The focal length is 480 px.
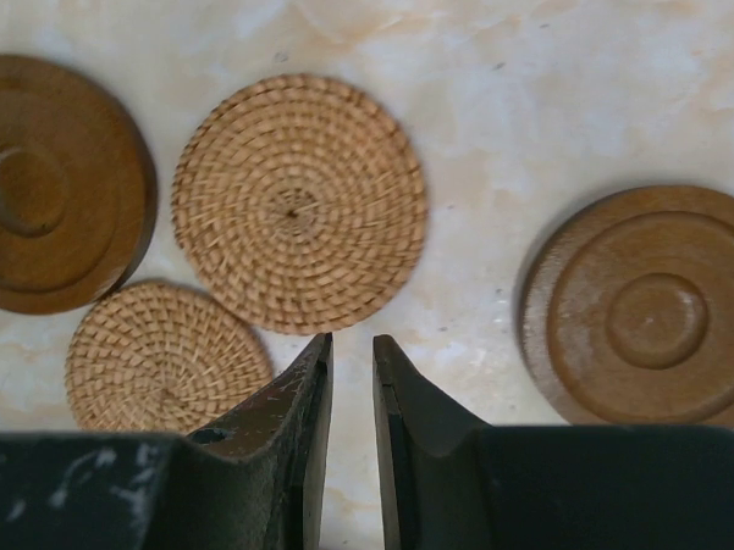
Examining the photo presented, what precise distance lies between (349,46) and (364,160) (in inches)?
1.77

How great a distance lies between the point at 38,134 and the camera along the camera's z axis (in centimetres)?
19.7

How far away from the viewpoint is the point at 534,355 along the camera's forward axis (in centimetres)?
19.9

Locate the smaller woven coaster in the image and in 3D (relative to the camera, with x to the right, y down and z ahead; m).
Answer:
(167, 355), at (-0.090, 0.036, 0.214)

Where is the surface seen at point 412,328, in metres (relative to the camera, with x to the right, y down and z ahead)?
(0.020, 0.023, 0.209)

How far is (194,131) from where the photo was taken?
0.199m

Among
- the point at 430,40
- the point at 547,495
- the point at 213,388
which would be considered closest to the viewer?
the point at 547,495

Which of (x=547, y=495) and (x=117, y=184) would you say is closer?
(x=547, y=495)

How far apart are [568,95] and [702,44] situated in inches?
2.03

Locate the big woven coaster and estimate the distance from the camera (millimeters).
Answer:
[299,204], 197 millimeters

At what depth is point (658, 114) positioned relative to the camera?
0.607ft

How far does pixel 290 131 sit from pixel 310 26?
4.2 centimetres

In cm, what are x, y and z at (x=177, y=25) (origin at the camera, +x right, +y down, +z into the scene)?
(-7.7, -10.1, 19.1)

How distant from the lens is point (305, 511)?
0.069 meters

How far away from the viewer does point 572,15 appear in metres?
0.181

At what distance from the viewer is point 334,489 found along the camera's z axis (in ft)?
0.746

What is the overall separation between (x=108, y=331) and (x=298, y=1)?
0.163m

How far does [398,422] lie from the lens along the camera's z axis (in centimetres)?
7.9

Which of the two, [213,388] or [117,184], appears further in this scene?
[213,388]
